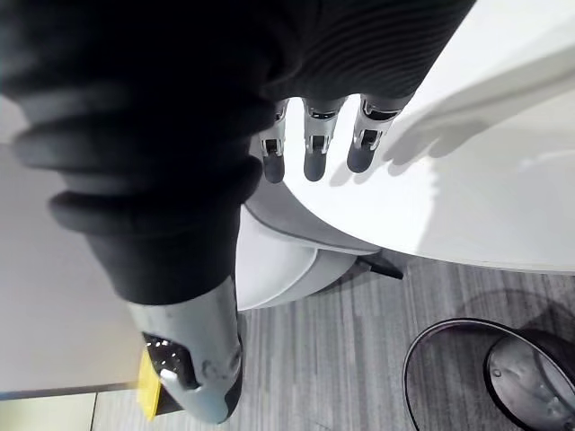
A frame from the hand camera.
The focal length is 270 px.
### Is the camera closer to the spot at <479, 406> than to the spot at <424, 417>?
Yes.

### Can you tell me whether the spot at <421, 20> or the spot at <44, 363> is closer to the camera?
spot at <421, 20>

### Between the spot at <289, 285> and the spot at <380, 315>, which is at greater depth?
spot at <380, 315>

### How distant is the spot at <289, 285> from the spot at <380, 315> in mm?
326

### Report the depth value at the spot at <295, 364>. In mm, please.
1001

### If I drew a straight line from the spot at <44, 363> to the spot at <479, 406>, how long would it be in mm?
1574

